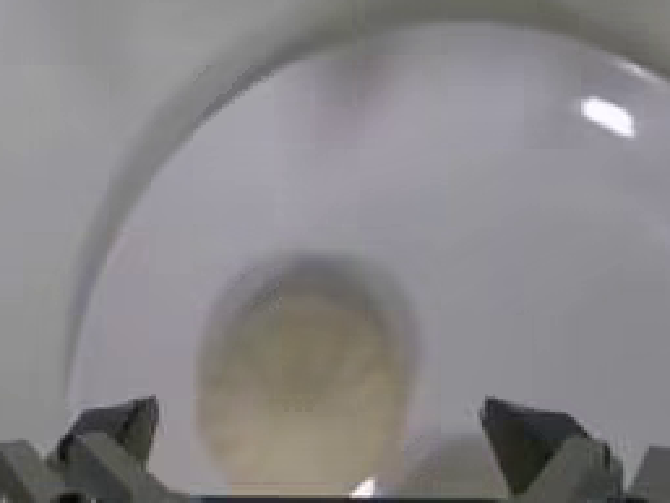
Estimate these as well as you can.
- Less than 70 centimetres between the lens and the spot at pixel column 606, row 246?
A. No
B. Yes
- B.
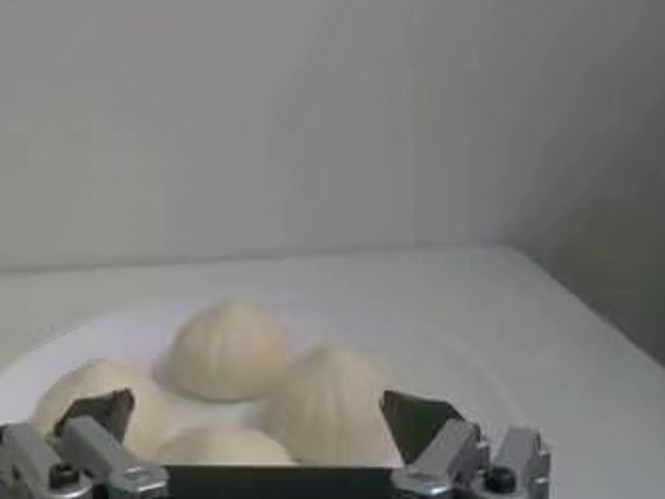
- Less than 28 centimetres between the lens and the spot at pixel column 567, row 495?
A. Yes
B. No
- B.
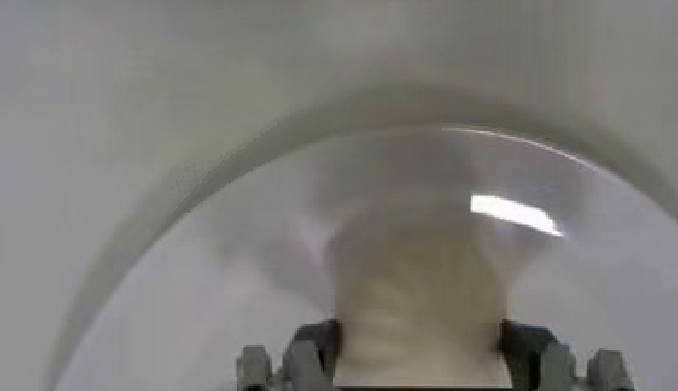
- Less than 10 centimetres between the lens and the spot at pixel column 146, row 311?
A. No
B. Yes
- A.
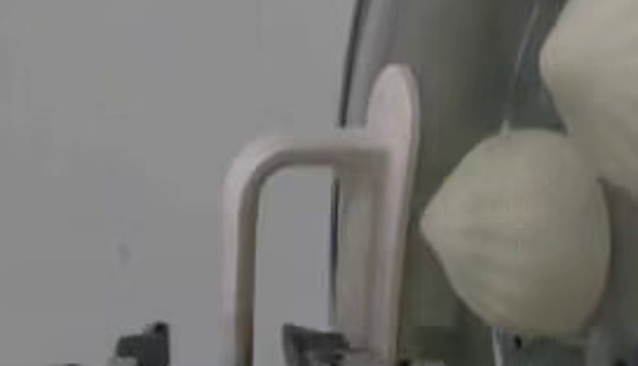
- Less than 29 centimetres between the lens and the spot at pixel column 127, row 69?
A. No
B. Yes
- A.
